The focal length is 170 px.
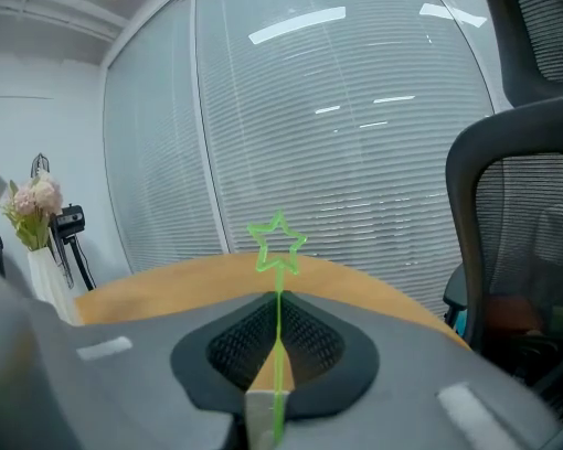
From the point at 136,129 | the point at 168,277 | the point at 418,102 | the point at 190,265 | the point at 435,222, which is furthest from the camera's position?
the point at 136,129

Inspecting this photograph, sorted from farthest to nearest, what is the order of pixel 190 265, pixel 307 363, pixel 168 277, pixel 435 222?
pixel 190 265 > pixel 168 277 > pixel 435 222 > pixel 307 363

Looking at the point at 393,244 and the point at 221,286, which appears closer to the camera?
the point at 221,286

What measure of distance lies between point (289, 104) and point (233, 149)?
0.265m

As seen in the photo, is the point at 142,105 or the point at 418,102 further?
the point at 142,105

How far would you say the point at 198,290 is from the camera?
0.420 m

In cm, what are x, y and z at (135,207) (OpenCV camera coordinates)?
(-96.2, -9.2, 88.6)

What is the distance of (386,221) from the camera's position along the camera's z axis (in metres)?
0.490

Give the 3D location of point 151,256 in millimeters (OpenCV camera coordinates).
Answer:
(-870, 229, 960)

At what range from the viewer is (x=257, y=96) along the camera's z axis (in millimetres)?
495

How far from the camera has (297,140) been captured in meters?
0.505

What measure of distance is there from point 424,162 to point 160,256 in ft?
4.479

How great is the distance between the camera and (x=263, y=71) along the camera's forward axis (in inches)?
18.02

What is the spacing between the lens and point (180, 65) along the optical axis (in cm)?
52.7

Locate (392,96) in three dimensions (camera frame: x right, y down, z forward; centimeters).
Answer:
(34.6, -38.7, 37.0)

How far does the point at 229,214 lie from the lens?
0.670m

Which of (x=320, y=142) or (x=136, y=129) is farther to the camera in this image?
(x=136, y=129)

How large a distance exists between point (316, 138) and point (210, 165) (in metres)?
0.432

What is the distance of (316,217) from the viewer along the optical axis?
0.562m

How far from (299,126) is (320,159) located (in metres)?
0.131

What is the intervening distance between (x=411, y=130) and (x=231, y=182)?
0.654 metres

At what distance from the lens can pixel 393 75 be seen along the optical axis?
34.4 centimetres

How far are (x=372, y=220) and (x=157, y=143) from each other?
104.2cm
